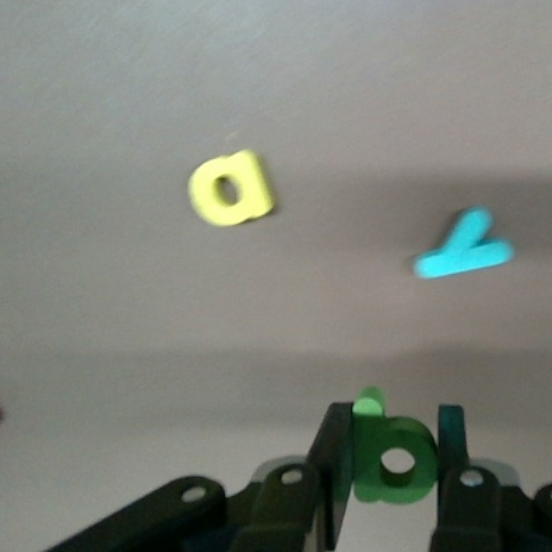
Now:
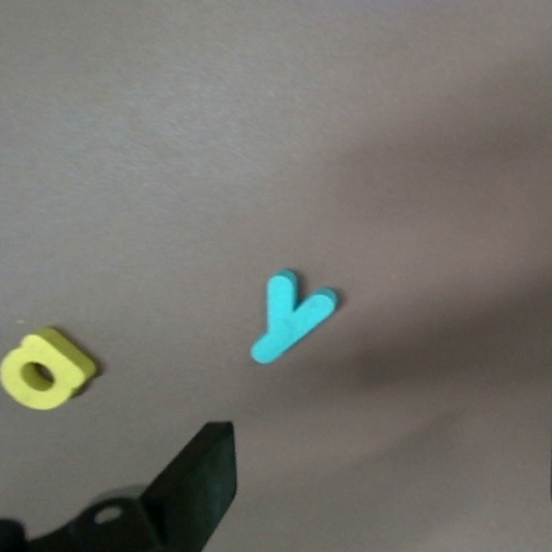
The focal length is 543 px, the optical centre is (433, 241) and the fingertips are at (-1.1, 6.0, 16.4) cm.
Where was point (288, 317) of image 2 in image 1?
[467, 249]
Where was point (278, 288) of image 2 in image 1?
[473, 221]
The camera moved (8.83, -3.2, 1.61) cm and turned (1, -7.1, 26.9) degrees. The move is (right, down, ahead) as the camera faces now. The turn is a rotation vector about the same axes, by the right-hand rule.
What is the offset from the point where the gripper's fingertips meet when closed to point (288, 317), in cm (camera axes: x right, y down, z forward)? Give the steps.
In image 1: (467, 249)
Lens distortion: small
Without the rotation = (467, 249) rotated by (-1, 7.1, -26.9) degrees = (535, 226)
Shift in x = 535 - 288 = 247 px
Pixels from centre = 535 - 433 = 102 px
Depth = (focal length * move right - pixels from centre * move ahead) / shift = (543 * 8.83 - 102 * 1.61) / 247 = (4794.69 - 164.22) / 247 = 4630.47 / 247 = 18.7 cm
Right of the camera = (x - centre x) * depth / focal length = (288 - 433) * 18.7 / 543 = -5.0 cm
Down from the camera = (y - centre y) * depth / focal length = (317 - 241) * 18.7 / 543 = 2.6 cm
Offset = (right, down, depth) - fingertips = (-5.0, 2.6, 18.7) - (-1.1, 6.0, 16.4) = (-3.9, -3.4, 2.3) cm
Would closing now pinch that exact spot? no
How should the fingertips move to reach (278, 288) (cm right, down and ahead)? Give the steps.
In image 1: (473, 221)
Lens distortion: small
Without the rotation = (473, 221) rotated by (-1, 7.1, -26.9) degrees = (528, 198)
Shift in x = 528 - 278 = 250 px
Pixels from centre = 528 - 433 = 95 px
Depth = (focal length * move right - pixels from centre * move ahead) / shift = (543 * 8.83 - 95 * 1.61) / 250 = (4794.69 - 152.95) / 250 = 4641.74 / 250 = 18.6 cm
Right of the camera = (x - centre x) * depth / focal length = (278 - 433) * 18.6 / 543 = -5.3 cm
Down from the camera = (y - centre y) * depth / focal length = (288 - 241) * 18.6 / 543 = 1.6 cm
Offset = (right, down, depth) - fingertips = (-5.3, 1.6, 18.6) - (-1.1, 6.0, 16.4) = (-4.2, -4.4, 2.2) cm
Would closing now pinch that exact spot? no
